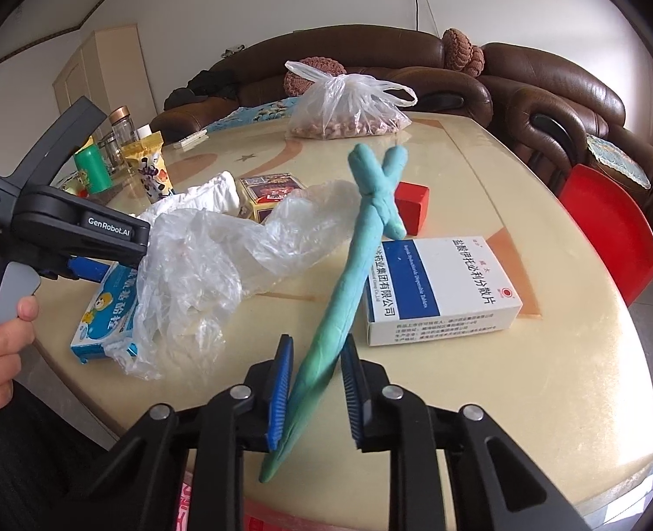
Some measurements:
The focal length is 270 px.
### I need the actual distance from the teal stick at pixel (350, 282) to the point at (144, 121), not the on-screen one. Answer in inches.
116.3 inches

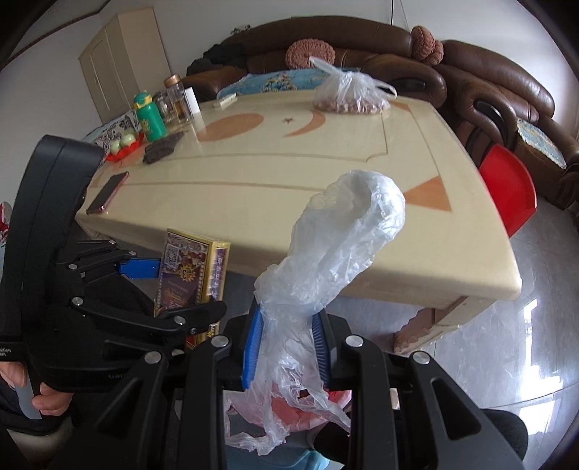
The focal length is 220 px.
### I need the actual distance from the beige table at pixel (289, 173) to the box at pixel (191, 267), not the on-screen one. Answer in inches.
10.2 inches

